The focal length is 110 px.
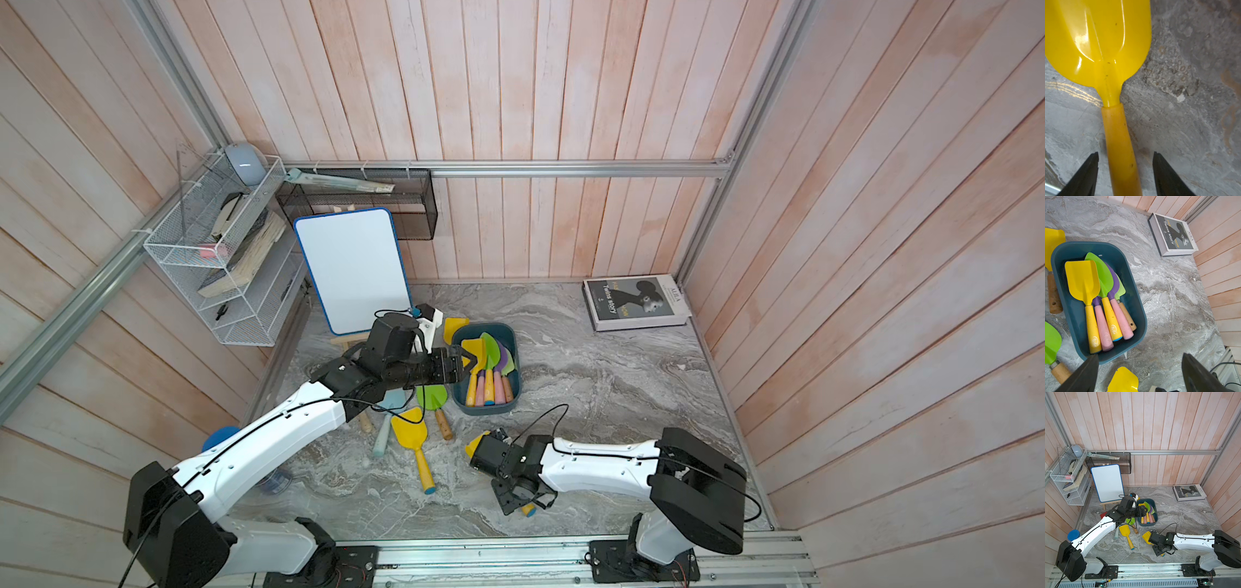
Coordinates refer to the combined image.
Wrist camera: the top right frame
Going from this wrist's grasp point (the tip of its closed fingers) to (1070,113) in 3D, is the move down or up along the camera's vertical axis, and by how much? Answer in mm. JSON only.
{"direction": "up", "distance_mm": 36}

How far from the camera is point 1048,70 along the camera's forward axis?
0.078 metres

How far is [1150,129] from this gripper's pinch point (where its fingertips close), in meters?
0.031

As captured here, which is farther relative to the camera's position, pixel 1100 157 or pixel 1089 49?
pixel 1100 157

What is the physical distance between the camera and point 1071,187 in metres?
0.055

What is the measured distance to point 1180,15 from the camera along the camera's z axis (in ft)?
0.265

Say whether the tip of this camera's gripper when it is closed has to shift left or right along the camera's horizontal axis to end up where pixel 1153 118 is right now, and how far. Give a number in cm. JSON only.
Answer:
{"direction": "right", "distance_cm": 2.3}

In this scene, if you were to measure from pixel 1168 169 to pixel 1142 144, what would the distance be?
0.114 ft

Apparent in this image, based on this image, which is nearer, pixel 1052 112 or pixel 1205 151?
pixel 1052 112

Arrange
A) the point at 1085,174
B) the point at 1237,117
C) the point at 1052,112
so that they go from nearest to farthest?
the point at 1085,174, the point at 1052,112, the point at 1237,117

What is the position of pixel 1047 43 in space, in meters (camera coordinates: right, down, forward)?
(-0.058, -0.031, 0.058)

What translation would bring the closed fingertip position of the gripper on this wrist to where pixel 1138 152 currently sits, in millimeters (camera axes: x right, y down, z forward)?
(9, 0, 13)

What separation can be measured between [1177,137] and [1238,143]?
5.6 cm

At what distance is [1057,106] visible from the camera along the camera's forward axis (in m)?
0.087

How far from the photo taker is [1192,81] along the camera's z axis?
9.5cm

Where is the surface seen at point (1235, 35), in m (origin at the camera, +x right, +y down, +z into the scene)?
(0.065, -0.042, 0.089)

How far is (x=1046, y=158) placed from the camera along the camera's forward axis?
0.100 meters

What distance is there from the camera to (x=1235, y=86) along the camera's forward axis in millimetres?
100

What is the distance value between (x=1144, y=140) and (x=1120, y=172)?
0.112ft

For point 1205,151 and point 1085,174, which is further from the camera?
point 1205,151

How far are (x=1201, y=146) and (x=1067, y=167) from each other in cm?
13.5

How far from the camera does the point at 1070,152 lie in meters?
0.100

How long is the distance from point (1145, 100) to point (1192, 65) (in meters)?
0.044

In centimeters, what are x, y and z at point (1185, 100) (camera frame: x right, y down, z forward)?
(3.4, 0.2, 9.9)

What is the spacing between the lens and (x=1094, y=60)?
0.240 feet

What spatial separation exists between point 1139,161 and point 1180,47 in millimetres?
103

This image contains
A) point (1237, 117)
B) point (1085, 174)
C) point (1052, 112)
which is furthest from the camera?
point (1237, 117)
